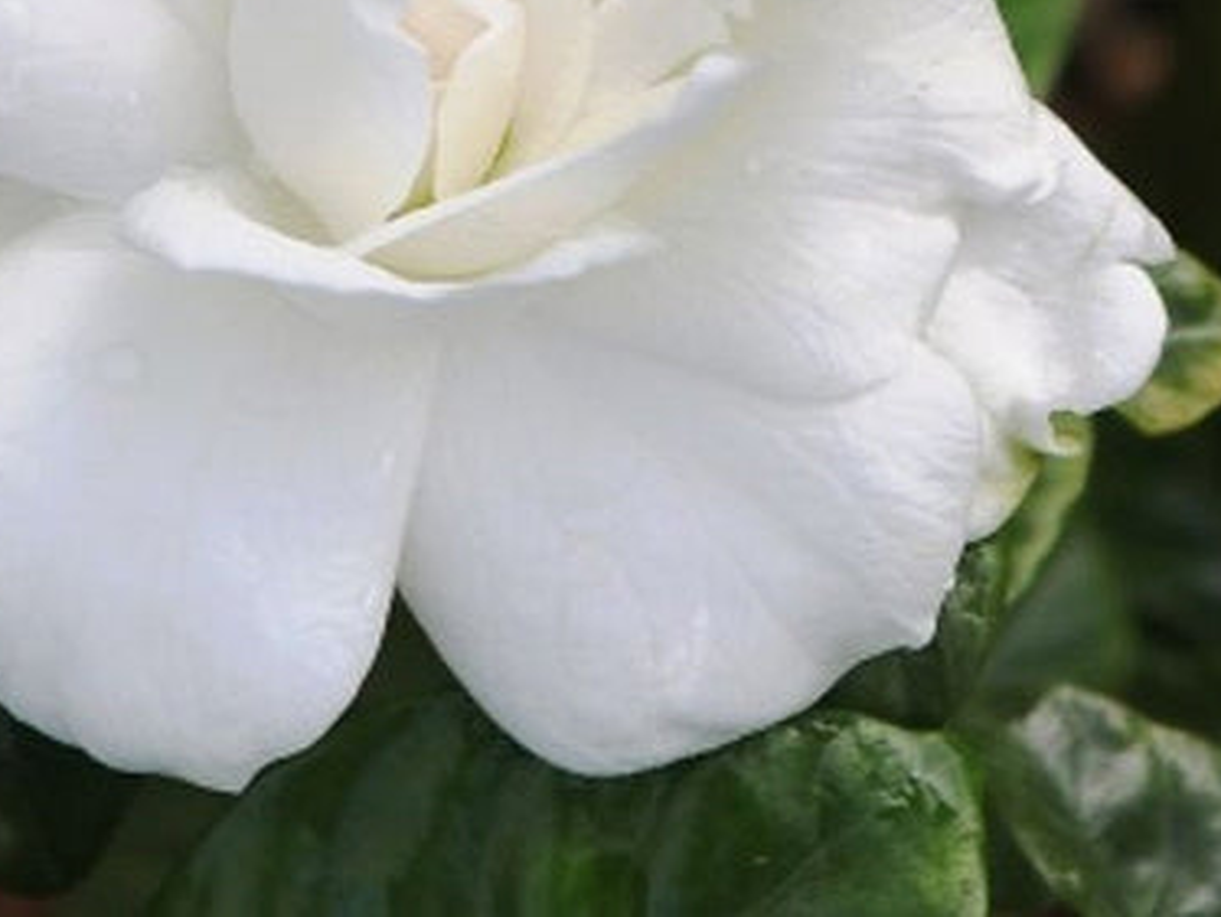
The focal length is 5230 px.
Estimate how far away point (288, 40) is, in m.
0.28
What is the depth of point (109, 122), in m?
0.29
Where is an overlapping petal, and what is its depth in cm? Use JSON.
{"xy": [102, 468], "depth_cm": 28.4}
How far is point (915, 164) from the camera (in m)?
0.28
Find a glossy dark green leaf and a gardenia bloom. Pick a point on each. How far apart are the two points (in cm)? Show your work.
Glossy dark green leaf: pixel (595, 833), depth: about 31.4 cm
Gardenia bloom: pixel (377, 145), depth: about 27.9 cm
Gap in the image plane: about 4.4 cm
Depth gap = 31.4 - 27.9 = 3.5 cm
Distance = sqrt(gap in the image plane^2 + depth gap^2) = sqrt(4.4^2 + 3.5^2) = 5.6 cm
